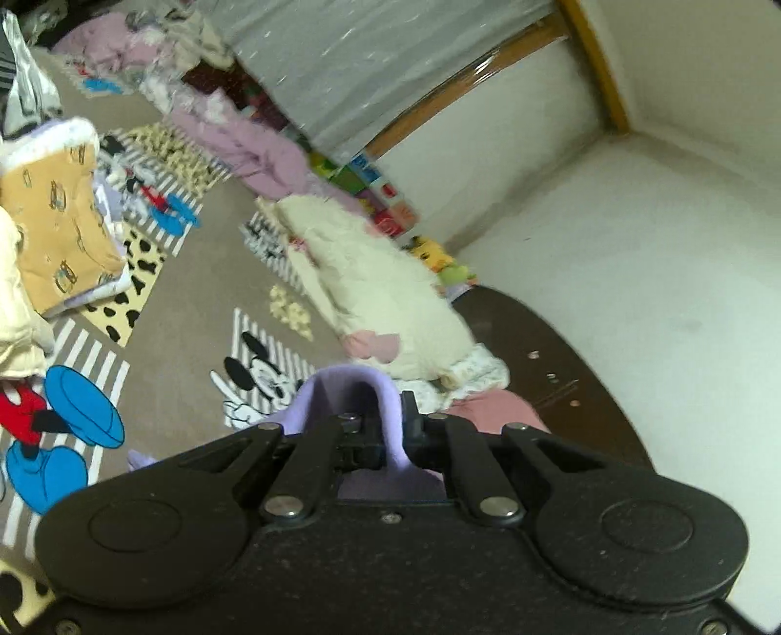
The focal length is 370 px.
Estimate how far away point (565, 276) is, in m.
1.555
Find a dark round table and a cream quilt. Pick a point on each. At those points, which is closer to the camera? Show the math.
Dark round table: pixel (552, 352), depth: about 133.4 cm
Cream quilt: pixel (381, 293), depth: about 109.2 cm
Depths: 109.2 < 133.4
Closer: cream quilt
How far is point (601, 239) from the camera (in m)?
1.523
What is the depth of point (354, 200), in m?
1.768
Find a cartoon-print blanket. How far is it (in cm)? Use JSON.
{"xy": [195, 303], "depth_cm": 58.4}
